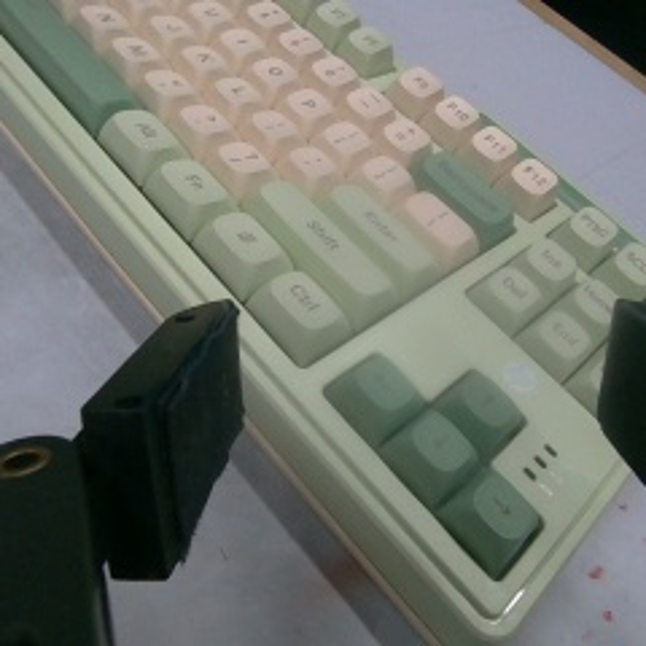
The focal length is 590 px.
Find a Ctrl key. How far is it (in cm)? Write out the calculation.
Location: (292, 305)
Opposite edges: (272, 282), (327, 348)
Span in the image = √((327 - 272)² + (348 - 282)²) = 86 px
Physical span ≈ 2.1 cm
Depth = focal length × physical span / span in the image = 590 × 2.1 / 86 = 14.4 cm
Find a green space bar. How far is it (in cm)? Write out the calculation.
Location: (57, 55)
Opposite edges: (37, 71), (78, 35)
Span in the image = √((78 - 37)² + (71 - 35)²) = 55 px
Physical span ≈ 1.7 cm
Depth = focal length × physical span / span in the image = 590 × 1.7 / 55 = 18.2 cm
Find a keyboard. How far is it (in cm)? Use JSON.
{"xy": [275, 168], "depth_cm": 17.8}
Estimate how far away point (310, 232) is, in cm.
16.0
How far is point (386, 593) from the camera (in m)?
0.13
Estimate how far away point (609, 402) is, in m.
0.10
